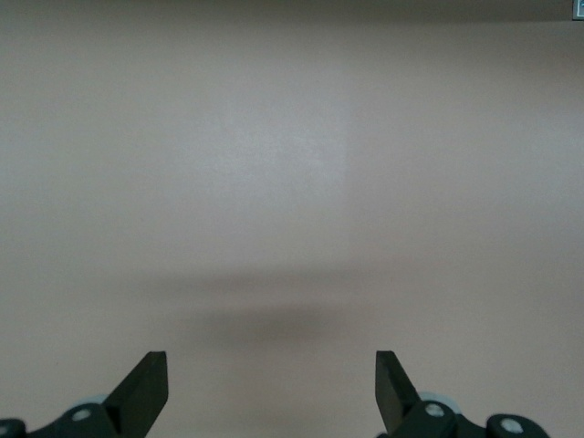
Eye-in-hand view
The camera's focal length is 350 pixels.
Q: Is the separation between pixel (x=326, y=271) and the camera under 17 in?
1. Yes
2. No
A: 2
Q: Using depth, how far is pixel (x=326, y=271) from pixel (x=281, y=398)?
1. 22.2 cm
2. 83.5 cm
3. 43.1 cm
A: 1
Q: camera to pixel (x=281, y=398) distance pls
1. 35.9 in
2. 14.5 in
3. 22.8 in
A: 3
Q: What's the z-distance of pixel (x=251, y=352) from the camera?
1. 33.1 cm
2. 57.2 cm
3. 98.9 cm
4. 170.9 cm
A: 2
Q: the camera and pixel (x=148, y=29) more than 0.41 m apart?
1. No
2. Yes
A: 2
